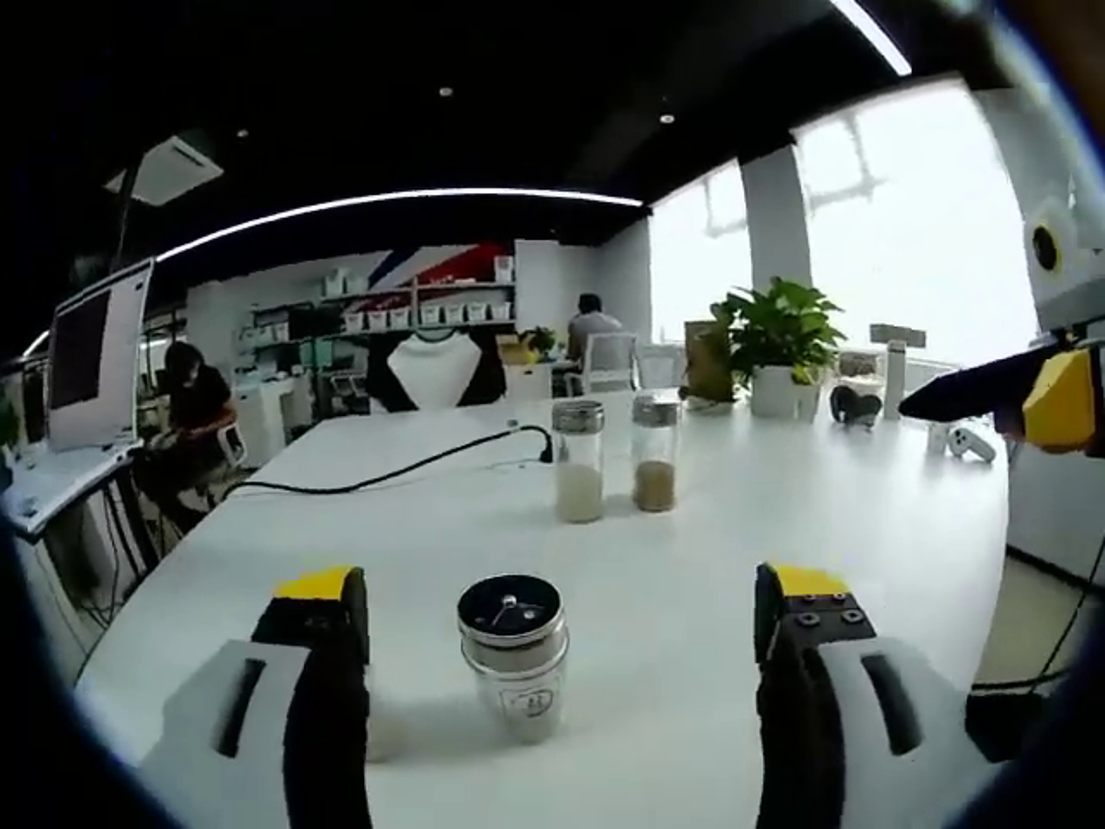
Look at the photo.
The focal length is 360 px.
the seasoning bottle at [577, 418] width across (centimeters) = 4.5
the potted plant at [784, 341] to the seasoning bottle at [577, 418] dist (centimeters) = 70.7
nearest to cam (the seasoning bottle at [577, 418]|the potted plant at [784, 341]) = seasoning bottle
